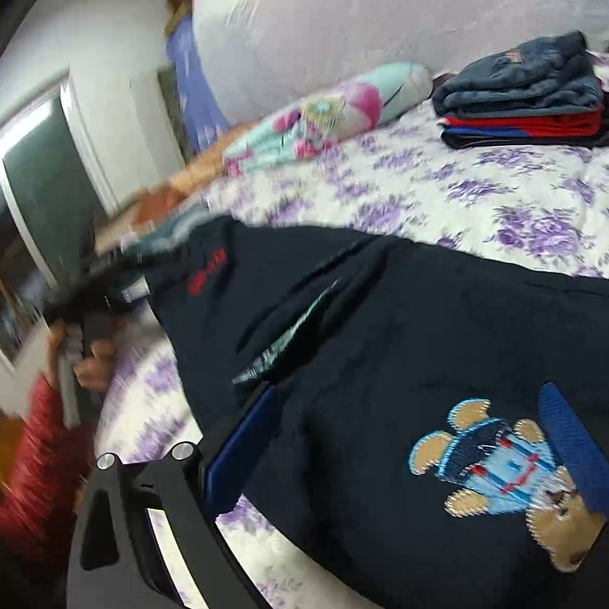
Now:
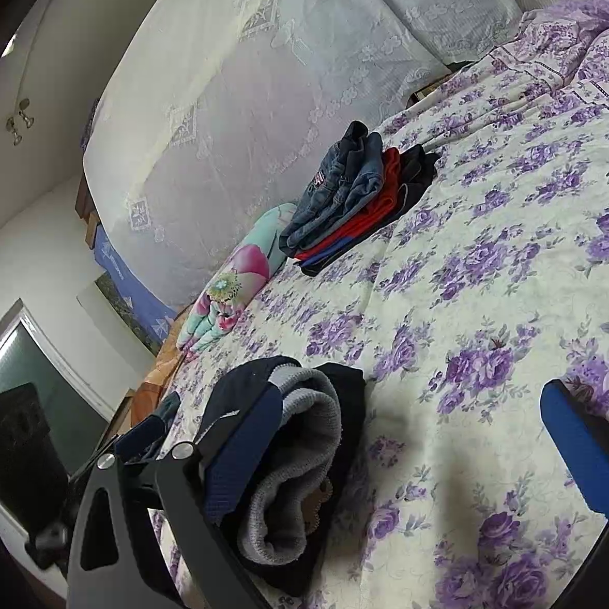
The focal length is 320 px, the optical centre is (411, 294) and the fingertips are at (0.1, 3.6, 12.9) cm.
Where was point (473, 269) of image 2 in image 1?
out of view
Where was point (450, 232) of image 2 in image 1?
out of view
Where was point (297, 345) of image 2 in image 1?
[466, 219]
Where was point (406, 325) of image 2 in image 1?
out of view
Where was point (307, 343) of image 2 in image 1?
[495, 226]
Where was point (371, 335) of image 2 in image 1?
out of view
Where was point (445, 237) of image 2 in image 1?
out of view
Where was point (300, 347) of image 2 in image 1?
[477, 224]
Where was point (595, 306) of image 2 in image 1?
out of view
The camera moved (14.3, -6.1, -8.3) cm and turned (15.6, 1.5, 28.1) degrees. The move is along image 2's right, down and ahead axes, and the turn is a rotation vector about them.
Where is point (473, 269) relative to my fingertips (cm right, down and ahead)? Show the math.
Match in image 1: out of view, so can't triangulate
Depth by eye ≈ 22.5 cm
Right of the camera = (x - centre x) · depth / focal length = (473 - 411) · 22.5 / 320 = 4.4 cm
Down from the camera = (y - centre y) · depth / focal length = (269 - 294) · 22.5 / 320 = -1.8 cm
From the fingertips = (right, down, depth) - fingertips = (4.4, -1.8, 22.5) - (0.1, 3.6, 12.9) = (4.3, -5.4, 9.6) cm
Between the fingers? no
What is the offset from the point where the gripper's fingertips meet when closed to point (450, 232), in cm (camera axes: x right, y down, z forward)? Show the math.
Match in image 1: out of view, so can't triangulate
Depth by eye ≈ 29.3 cm
Right of the camera = (x - centre x) · depth / focal length = (450 - 411) · 29.3 / 320 = 3.6 cm
Down from the camera = (y - centre y) · depth / focal length = (232 - 294) · 29.3 / 320 = -5.7 cm
From the fingertips = (right, down, depth) - fingertips = (3.6, -5.7, 29.3) - (0.1, 3.6, 12.9) = (3.5, -9.3, 16.4) cm
Between the fingers? no
